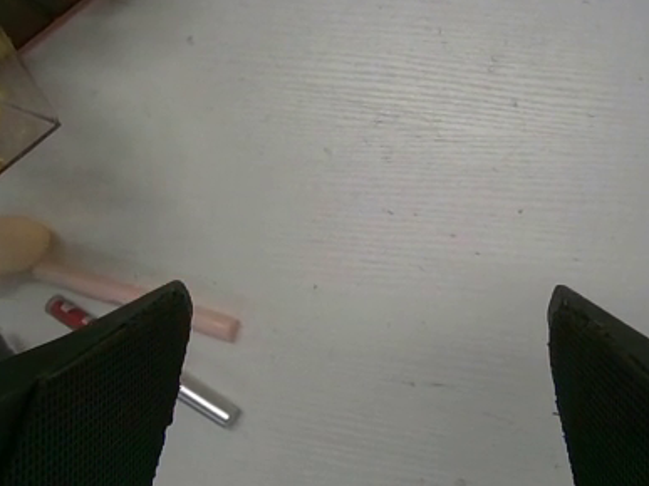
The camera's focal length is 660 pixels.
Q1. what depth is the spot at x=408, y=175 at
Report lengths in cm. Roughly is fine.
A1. I'd say 37 cm.

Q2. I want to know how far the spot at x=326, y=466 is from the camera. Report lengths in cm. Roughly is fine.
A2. The camera is 37 cm from the spot at x=326, y=466.

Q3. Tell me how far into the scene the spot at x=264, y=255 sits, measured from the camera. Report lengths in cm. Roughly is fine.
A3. Maybe 38 cm.

